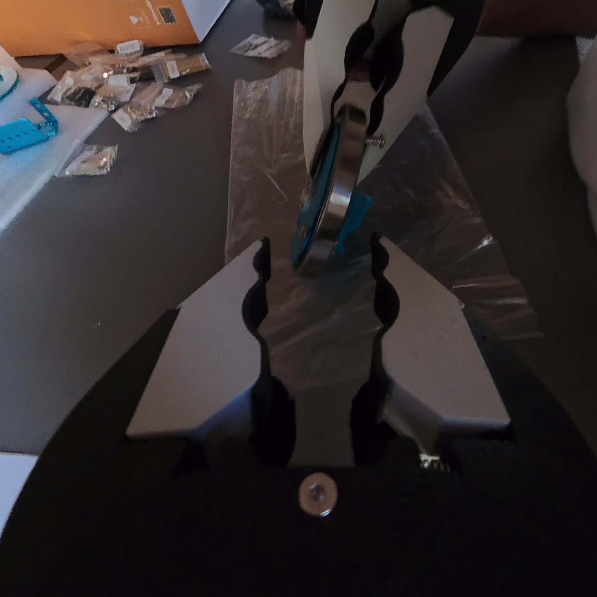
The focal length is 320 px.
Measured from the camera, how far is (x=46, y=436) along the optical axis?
0.199m

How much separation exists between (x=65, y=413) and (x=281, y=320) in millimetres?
132

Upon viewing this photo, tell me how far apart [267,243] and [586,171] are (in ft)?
0.695

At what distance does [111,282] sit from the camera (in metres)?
0.238

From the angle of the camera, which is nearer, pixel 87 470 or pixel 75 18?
pixel 87 470

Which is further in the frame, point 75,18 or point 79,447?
point 75,18

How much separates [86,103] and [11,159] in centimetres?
9.3

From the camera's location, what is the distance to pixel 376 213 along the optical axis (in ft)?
0.720

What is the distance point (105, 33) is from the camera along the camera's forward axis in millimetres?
383

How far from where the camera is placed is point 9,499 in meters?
0.188

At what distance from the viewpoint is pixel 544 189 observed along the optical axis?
201 mm

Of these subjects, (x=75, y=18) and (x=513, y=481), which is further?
(x=75, y=18)

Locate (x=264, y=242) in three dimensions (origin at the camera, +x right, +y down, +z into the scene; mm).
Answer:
(-13, -24, 134)

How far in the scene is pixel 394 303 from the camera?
0.097m

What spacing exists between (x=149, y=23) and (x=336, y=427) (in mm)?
468

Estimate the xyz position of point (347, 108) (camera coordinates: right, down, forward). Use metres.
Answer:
(0.023, -0.088, 0.140)

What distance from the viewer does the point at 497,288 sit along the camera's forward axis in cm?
18.0

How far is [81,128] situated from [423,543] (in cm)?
41.7

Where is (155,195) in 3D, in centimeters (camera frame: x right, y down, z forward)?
(-11.6, -8.7, 27.0)

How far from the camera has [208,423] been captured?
6.8 centimetres

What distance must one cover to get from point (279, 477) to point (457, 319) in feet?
0.199
